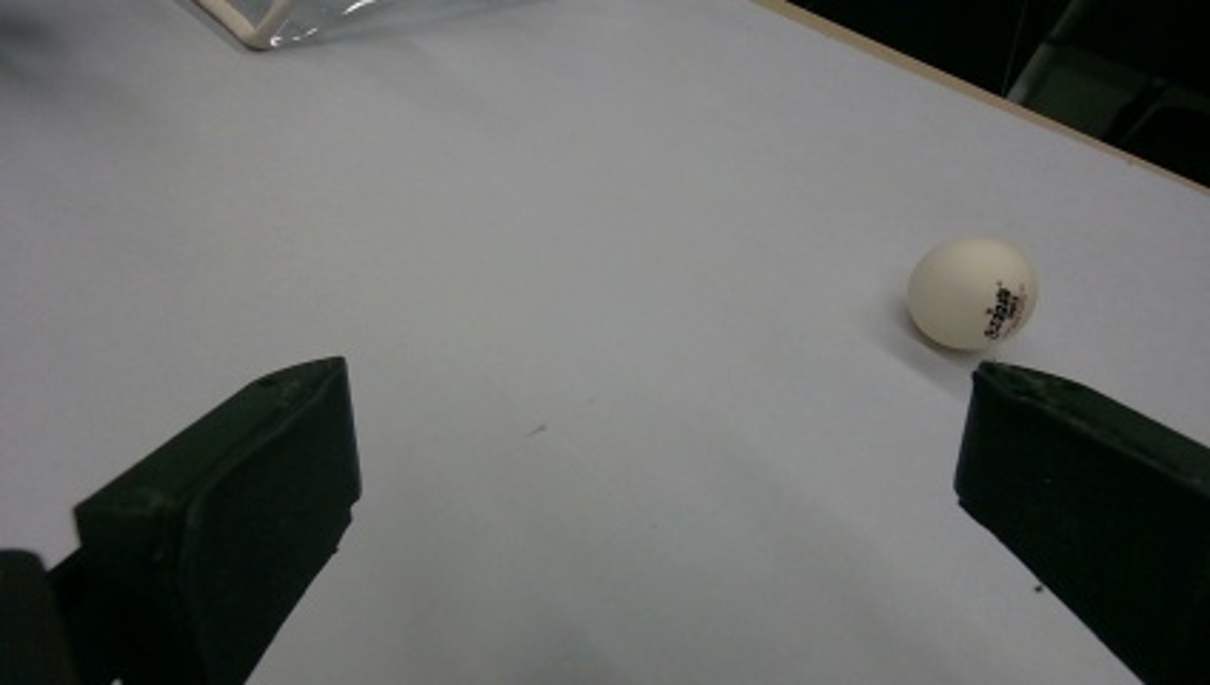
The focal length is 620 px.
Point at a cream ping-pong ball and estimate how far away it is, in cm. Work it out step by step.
Location: (971, 286)
Opposite edges: (973, 238), (973, 349)
Span in pixels = 349 - 238 = 111 px
True span ≈ 3.8 cm
Distance from the camera = focal length × true span / span in pixels = 620 × 3.8 / 111 = 21.2 cm
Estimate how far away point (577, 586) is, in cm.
14.8
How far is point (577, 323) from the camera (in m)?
0.21
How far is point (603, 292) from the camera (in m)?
0.22
